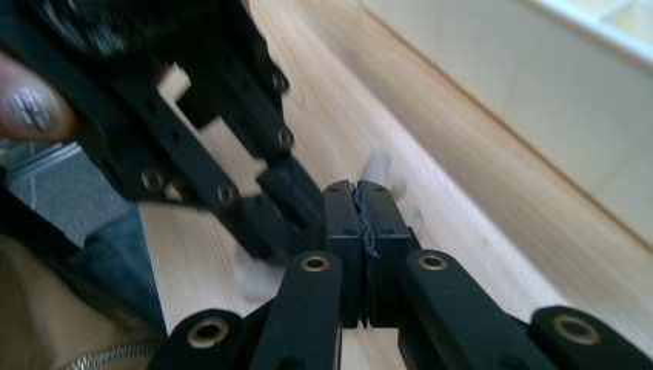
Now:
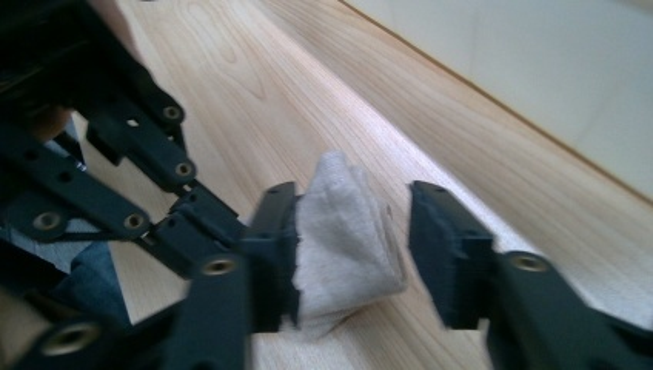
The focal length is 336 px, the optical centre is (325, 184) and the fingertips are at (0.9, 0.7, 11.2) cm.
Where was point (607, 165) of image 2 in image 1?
[620, 214]
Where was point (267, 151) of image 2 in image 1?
[304, 159]
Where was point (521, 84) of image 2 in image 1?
[550, 130]
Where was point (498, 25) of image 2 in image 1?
[538, 78]
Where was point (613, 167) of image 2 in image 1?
[625, 216]
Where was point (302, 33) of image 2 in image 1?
[345, 50]
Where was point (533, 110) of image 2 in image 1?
[558, 155]
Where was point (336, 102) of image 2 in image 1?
[372, 120]
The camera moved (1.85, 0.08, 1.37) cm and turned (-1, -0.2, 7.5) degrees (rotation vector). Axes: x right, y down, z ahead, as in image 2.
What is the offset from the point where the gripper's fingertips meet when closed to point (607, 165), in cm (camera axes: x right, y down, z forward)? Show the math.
Same point in image 1: (620, 214)
Lens distortion: small
Corrected for the turn = (620, 214) rotated by (1, 0.2, -7.5) degrees = (623, 169)
Parallax in x = 623 - 607 = 16 px
Pixels from centre = 623 - 325 = 298 px
Depth = (focal length * move right - pixels from centre * move ahead) / parallax = (336 * 1.85 - 298 * 1.37) / 16 = (621.6 - 408.26) / 16 = 213.34 / 16 = 13.3 cm
Right of the camera: about 11.3 cm
Down from the camera: about -0.8 cm
From the fingertips = (right, down, depth) - fingertips = (11.3, -0.8, 13.3) - (0.9, 0.7, 11.2) = (10.4, -1.5, 2.1) cm
Between the fingers? no
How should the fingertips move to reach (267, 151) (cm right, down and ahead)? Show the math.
Same point in image 1: (304, 159)
Lens distortion: small
Corrected for the turn = (304, 159) rotated by (1, 0.2, -7.5) degrees = (302, 156)
Parallax in x = 302 - 267 = 35 px
Pixels from centre = 302 - 325 = -23 px
Depth = (focal length * move right - pixels from centre * move ahead) / parallax = (336 * 1.85 - (-23) * 1.37) / 35 = (621.6 - (-31.51)) / 35 = 653.11 / 35 = 18.7 cm
Right of the camera = (x - centre x) * depth / focal length = (267 - 325) * 18.7 / 336 = -3.2 cm
Down from the camera = (y - centre y) * depth / focal length = (151 - 184) * 18.7 / 336 = -1.8 cm
From the fingertips = (right, down, depth) - fingertips = (-3.2, -1.8, 18.7) - (0.9, 0.7, 11.2) = (-4.1, -2.5, 7.5) cm
Between the fingers? no
